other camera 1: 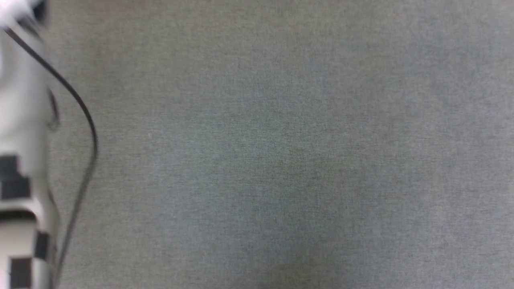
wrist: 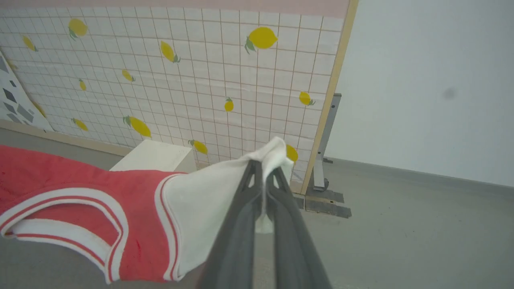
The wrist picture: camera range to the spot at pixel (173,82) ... 22.8 inches
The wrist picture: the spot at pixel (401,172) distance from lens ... 30.1 inches
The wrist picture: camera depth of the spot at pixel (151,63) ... 22.0 inches
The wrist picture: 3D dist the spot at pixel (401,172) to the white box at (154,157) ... 36.7 inches
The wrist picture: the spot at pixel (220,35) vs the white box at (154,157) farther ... The white box at (154,157)
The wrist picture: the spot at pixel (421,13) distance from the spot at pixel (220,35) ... 20.2 inches
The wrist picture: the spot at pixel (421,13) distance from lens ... 18.8 inches
